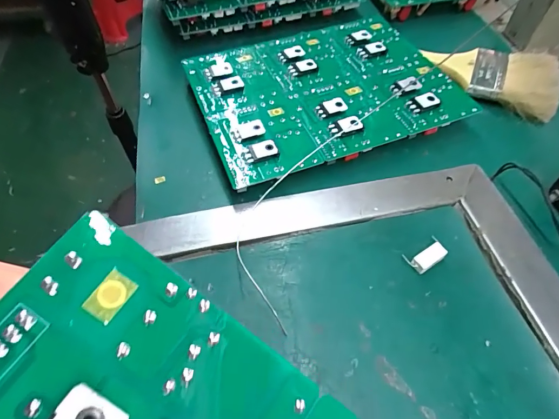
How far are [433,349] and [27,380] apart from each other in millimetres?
208

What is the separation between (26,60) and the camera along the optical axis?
1578mm

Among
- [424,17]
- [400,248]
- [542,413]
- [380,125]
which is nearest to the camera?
[542,413]

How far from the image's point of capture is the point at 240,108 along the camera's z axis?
31.0 centimetres

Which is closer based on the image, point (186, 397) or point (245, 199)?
point (186, 397)

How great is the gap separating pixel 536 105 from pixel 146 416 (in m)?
0.374

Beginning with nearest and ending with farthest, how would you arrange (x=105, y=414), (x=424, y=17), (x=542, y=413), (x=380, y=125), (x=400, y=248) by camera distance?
(x=105, y=414) → (x=542, y=413) → (x=400, y=248) → (x=380, y=125) → (x=424, y=17)

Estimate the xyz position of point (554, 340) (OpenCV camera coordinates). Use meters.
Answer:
(0.160, 0.076, 0.220)

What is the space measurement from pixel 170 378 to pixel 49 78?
185.6 centimetres

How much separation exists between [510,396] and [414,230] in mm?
109

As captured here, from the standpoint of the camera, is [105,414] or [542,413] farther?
[542,413]

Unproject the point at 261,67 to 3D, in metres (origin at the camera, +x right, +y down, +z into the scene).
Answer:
(-0.017, -0.134, 0.341)

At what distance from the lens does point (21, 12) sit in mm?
1697

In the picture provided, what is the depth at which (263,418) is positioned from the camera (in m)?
0.103

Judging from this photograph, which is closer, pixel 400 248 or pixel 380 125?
pixel 400 248

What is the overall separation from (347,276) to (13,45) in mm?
1998

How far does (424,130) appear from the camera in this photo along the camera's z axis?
29.8 centimetres

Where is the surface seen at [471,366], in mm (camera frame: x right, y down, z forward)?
(111, 90, 219)

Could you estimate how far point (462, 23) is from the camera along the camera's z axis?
0.432 metres

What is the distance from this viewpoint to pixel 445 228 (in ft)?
0.877

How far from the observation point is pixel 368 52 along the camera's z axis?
1.149 ft

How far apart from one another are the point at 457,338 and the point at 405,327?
0.031 meters

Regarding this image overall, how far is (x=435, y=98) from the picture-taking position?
0.306m
